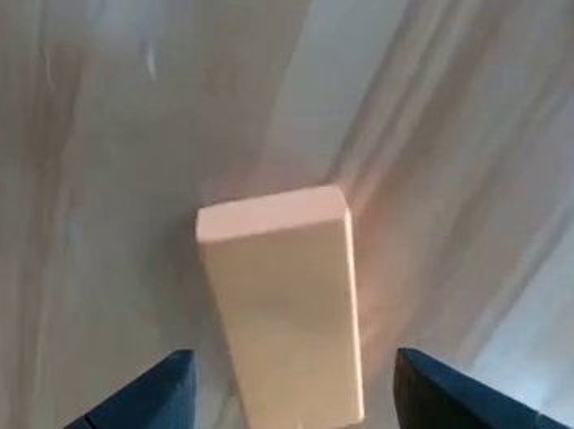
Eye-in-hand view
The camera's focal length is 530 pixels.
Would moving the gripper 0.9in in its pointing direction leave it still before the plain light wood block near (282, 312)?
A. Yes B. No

B.

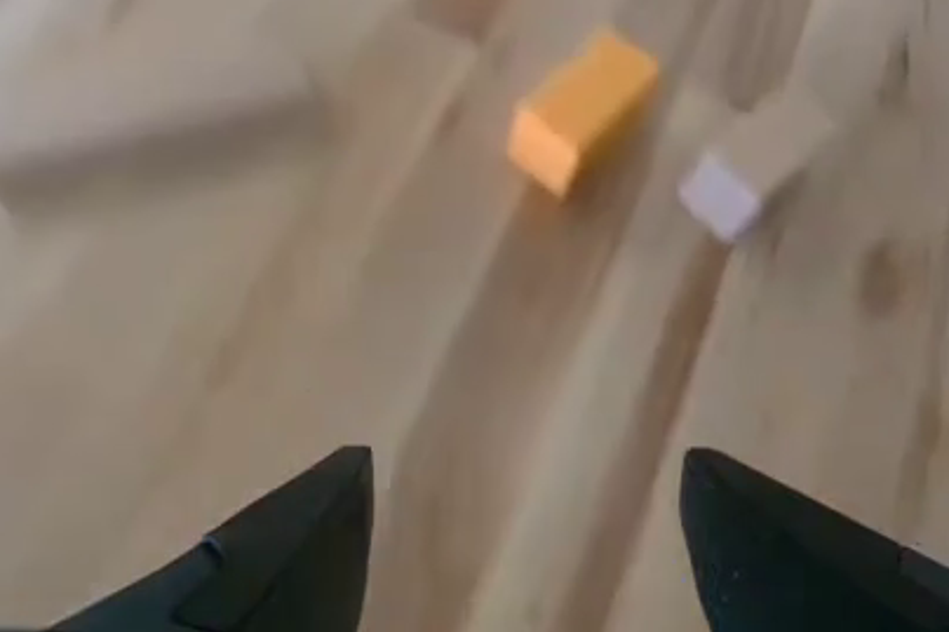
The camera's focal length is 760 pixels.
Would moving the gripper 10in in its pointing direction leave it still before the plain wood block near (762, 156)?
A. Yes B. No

B.

